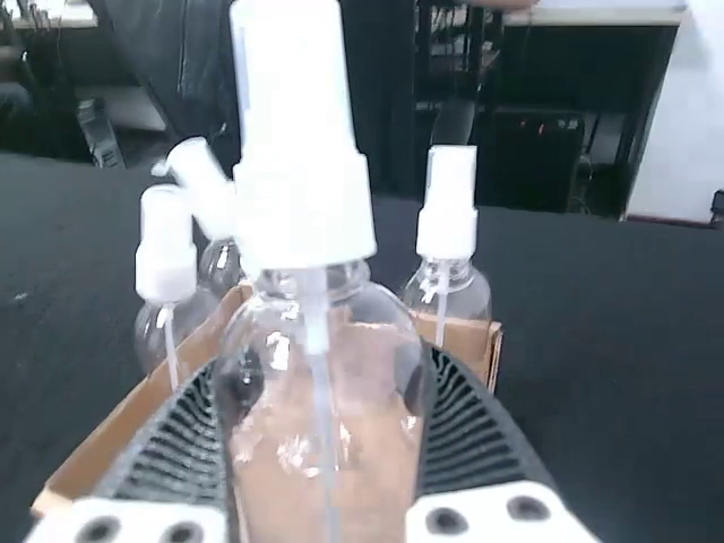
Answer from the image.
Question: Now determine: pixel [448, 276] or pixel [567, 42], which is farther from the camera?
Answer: pixel [567, 42]

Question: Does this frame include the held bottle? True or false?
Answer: true

